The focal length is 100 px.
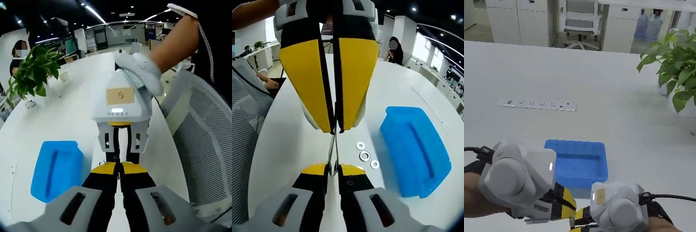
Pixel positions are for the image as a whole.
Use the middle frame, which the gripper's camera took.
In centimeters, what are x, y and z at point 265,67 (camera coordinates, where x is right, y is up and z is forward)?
(-250.9, 160.4, 217.7)

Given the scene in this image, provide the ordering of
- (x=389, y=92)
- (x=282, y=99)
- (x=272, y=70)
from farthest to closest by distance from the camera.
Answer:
(x=272, y=70), (x=389, y=92), (x=282, y=99)

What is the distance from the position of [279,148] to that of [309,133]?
6.4 centimetres

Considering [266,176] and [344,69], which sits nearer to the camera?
[344,69]

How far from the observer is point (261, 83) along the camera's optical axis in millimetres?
190

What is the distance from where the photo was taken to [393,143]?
0.542ft

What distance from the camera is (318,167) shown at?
0.091m

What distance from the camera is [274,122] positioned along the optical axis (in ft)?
0.572

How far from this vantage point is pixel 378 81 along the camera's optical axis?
38.9cm

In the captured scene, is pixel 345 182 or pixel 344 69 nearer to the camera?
pixel 344 69

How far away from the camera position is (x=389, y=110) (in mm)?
177

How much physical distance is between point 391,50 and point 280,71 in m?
2.760

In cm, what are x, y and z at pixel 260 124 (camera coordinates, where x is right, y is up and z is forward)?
(-20.9, -2.0, 18.1)

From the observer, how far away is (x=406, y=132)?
0.215 meters

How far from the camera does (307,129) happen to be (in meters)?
0.182

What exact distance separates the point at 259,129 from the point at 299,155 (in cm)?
14.0

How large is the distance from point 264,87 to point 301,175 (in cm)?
26.0
